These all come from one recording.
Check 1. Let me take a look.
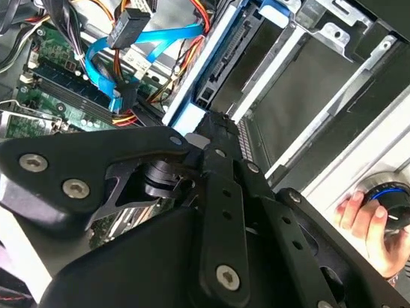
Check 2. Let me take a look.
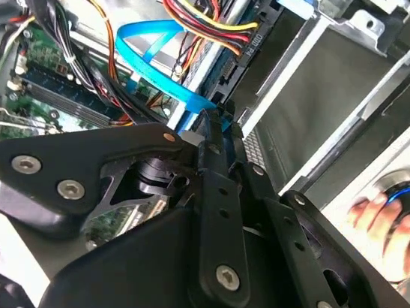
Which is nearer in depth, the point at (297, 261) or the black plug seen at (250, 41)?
point at (297, 261)

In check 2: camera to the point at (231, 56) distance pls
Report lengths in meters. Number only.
0.156

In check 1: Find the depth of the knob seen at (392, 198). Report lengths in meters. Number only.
0.388

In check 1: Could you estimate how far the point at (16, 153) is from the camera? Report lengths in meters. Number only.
0.069

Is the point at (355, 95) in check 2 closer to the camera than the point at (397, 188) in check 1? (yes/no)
Yes

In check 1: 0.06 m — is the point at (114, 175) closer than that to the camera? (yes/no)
No

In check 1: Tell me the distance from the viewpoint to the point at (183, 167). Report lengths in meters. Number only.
0.111

